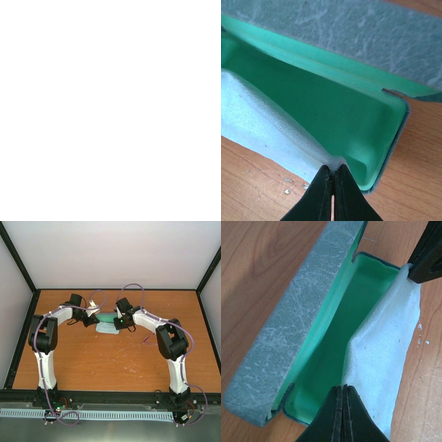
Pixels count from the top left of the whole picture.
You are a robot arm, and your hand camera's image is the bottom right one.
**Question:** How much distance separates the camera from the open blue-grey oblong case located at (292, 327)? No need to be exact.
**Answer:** ~8 centimetres

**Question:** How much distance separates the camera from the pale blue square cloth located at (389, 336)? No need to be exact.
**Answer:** ~14 centimetres

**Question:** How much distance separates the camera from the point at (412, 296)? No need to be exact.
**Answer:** ~15 centimetres

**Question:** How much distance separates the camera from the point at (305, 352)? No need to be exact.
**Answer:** ~14 centimetres

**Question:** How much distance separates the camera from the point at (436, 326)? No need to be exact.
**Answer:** ~18 centimetres

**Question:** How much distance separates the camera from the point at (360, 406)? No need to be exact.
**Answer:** ~7 centimetres

